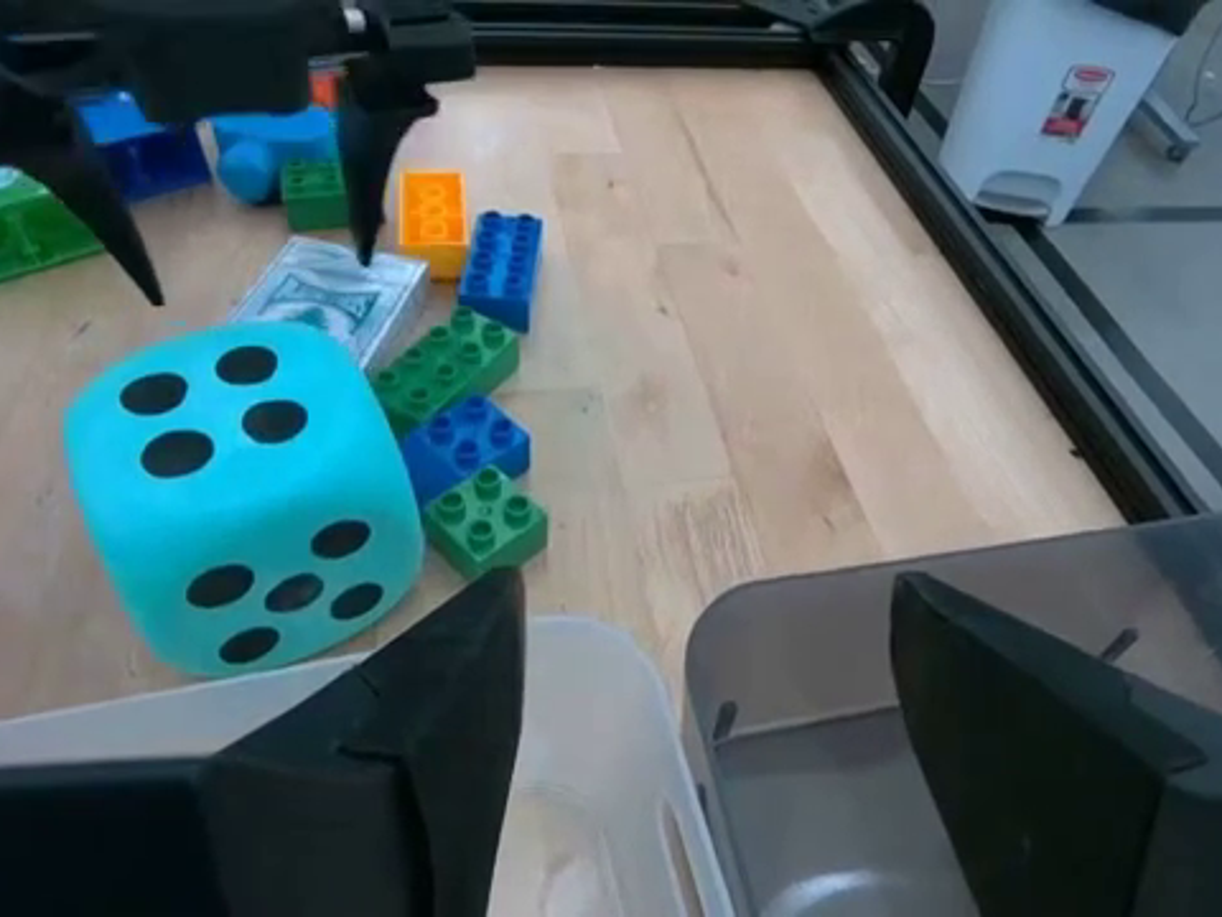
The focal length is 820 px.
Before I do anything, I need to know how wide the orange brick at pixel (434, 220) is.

3 centimeters

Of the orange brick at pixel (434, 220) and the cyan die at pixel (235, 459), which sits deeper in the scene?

the orange brick

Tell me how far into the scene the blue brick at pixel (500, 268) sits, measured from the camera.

37 centimeters

